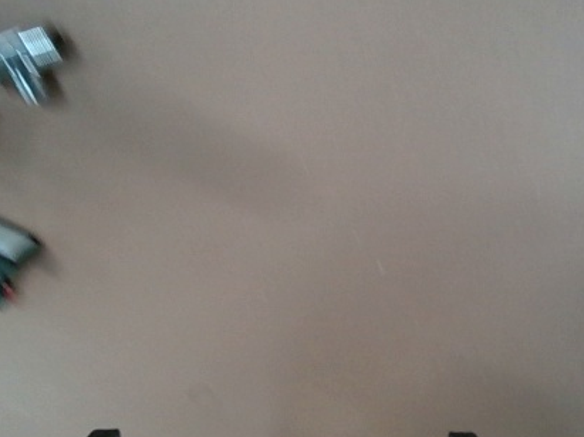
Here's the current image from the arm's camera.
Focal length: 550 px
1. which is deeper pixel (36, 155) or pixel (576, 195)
pixel (36, 155)
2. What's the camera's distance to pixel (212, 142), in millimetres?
358
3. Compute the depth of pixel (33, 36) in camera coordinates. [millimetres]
338
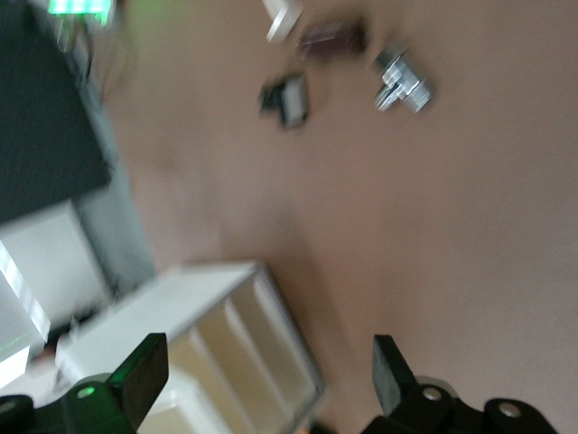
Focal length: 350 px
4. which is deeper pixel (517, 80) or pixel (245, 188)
pixel (245, 188)
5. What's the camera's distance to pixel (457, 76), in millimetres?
282
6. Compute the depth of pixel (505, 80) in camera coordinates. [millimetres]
262
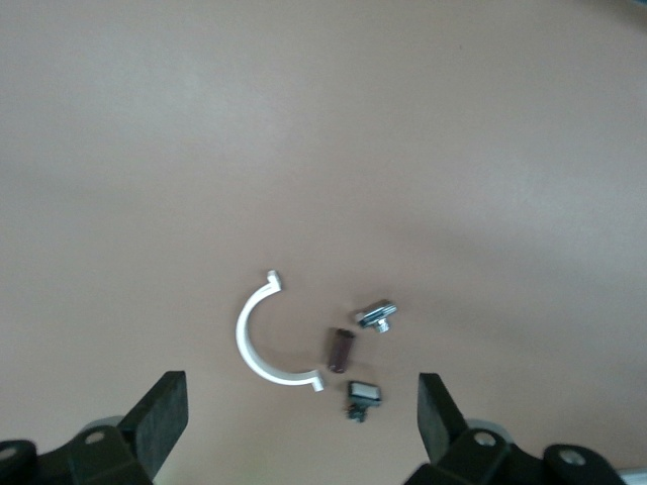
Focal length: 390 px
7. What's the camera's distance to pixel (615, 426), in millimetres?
638
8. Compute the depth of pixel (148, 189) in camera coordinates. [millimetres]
560
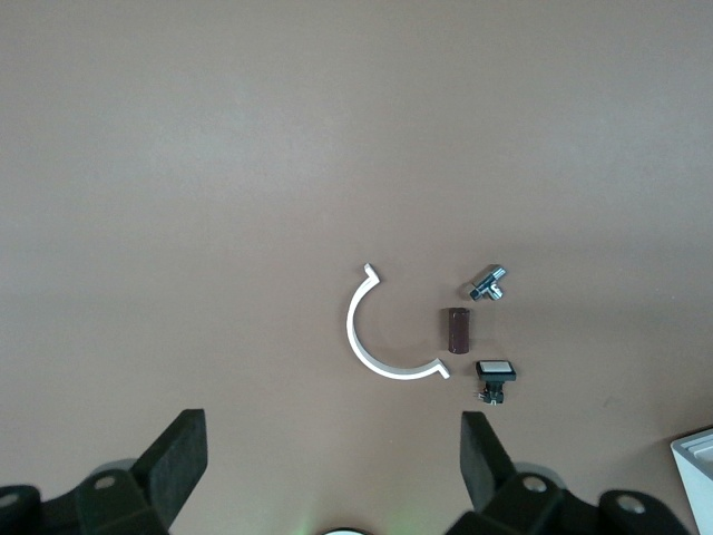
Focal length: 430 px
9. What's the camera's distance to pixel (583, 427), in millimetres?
646
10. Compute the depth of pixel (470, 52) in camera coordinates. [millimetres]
555
